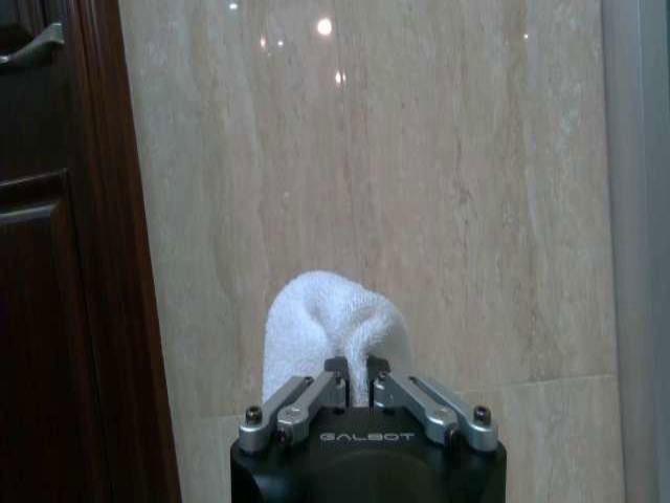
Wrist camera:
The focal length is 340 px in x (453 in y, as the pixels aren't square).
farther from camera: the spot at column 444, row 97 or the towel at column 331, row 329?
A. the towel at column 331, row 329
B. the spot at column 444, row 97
B
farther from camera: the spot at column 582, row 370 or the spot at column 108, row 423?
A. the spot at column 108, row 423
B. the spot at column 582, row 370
A
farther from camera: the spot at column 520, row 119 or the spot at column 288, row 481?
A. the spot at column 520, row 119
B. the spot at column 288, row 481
A
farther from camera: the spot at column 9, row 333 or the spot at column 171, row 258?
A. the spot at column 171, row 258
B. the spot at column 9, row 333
B
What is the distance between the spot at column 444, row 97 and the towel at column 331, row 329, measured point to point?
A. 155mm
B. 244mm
B
